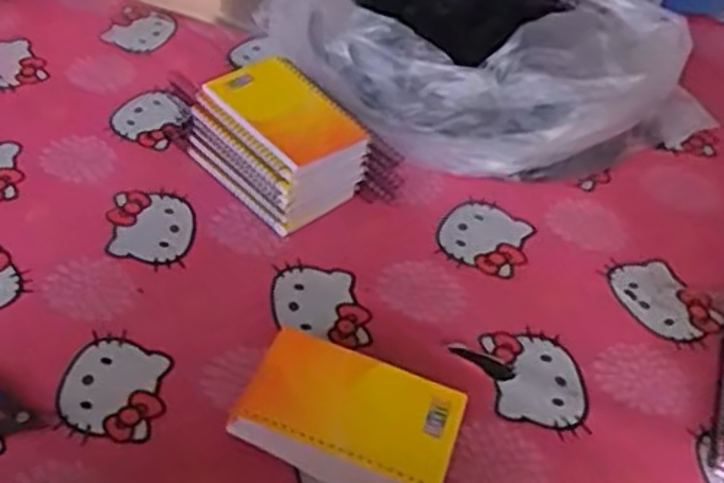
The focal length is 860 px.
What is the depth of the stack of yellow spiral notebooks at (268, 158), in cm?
72.5
